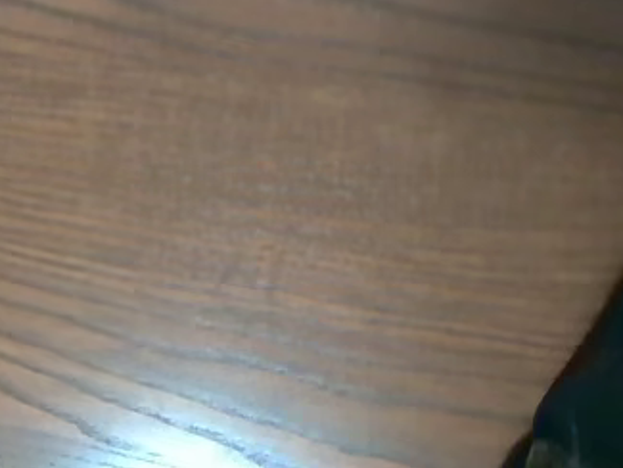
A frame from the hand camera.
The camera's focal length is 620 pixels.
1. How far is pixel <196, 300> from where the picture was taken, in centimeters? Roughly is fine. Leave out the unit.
30
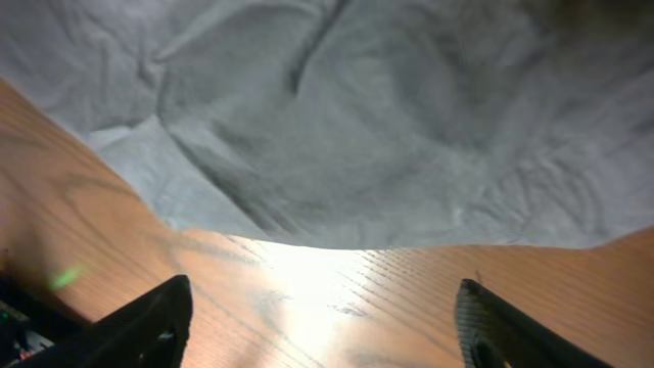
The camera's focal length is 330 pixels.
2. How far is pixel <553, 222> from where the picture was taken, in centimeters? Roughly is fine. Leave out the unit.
19
